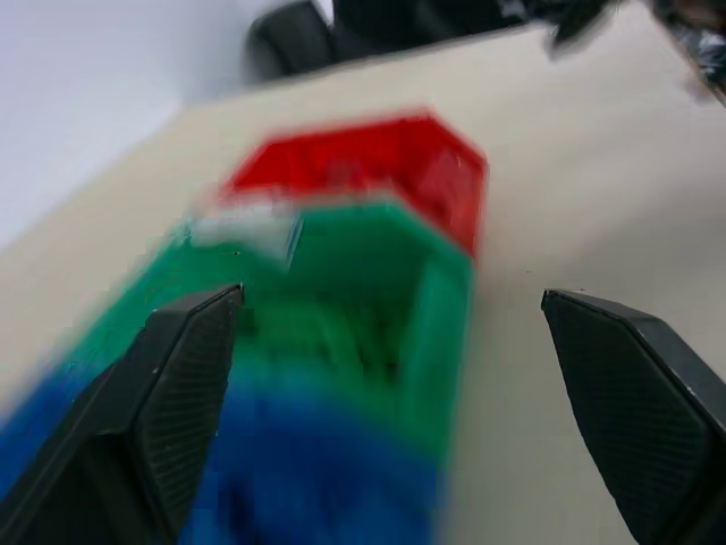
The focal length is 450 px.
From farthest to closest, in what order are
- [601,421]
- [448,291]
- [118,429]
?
[448,291], [601,421], [118,429]

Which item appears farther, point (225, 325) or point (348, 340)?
point (348, 340)

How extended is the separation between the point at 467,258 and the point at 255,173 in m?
0.202

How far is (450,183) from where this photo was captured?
0.304 metres

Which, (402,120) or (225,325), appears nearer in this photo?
(225,325)

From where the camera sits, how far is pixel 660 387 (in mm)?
64

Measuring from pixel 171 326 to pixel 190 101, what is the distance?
910mm

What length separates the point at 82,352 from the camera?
0.686 feet

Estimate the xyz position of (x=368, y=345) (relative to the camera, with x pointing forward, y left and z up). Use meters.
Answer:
(0.244, -0.003, -0.039)

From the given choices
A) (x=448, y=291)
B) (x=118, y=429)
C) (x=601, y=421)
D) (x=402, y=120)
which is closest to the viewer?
(x=118, y=429)

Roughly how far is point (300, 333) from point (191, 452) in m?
0.195

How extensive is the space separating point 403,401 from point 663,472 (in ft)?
0.391

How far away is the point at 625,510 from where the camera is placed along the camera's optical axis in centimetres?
7.1

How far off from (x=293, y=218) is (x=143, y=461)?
200 mm

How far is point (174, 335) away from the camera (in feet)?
0.227

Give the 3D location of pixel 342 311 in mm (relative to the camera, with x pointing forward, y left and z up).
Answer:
(271, 12, -23)

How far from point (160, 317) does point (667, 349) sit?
0.266ft

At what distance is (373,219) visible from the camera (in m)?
0.236

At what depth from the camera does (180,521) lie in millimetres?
68

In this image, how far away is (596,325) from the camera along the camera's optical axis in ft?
0.266

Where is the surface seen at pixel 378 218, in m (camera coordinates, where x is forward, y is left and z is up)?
(0.235, -0.008, 0.029)

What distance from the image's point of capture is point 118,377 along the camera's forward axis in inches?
2.47

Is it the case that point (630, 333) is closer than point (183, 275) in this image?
Yes
